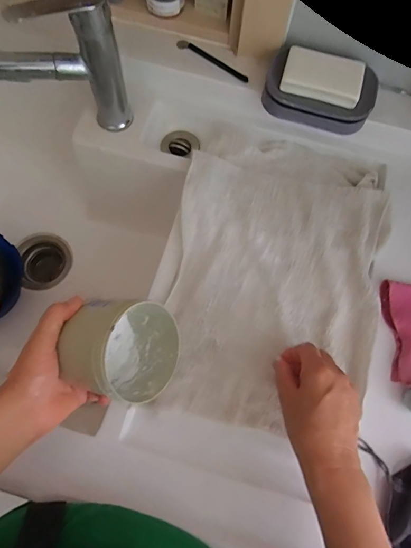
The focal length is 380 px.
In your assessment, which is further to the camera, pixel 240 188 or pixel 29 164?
pixel 29 164

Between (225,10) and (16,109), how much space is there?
0.499m

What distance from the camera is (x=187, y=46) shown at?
560 mm

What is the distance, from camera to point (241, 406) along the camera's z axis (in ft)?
1.417

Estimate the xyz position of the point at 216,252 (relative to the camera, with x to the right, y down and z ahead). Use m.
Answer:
(0.014, -0.028, 0.500)

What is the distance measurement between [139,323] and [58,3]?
336 mm

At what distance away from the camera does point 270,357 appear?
0.452 meters

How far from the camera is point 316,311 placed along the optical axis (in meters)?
0.478

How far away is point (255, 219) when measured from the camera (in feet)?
1.699

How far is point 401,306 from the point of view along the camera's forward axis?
18.18 inches

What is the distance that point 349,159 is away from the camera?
0.578 metres

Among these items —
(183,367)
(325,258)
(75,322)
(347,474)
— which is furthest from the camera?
(325,258)

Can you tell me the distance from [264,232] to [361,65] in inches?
10.18

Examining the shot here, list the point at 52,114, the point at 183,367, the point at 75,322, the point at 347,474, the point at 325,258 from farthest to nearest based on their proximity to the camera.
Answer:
the point at 52,114 > the point at 325,258 > the point at 183,367 > the point at 75,322 > the point at 347,474

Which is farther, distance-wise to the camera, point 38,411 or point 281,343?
point 281,343

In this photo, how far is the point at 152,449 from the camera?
0.416 m

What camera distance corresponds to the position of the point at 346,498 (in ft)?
1.015

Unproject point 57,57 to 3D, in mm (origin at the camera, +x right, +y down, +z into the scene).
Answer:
(-178, -261, 455)

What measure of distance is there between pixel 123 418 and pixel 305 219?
0.342 metres

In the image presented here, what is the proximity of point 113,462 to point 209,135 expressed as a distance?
455 mm

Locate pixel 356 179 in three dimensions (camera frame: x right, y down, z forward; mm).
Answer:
(221, -139, 553)

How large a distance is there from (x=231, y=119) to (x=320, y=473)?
463 millimetres

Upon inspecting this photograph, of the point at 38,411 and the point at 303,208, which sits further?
the point at 303,208
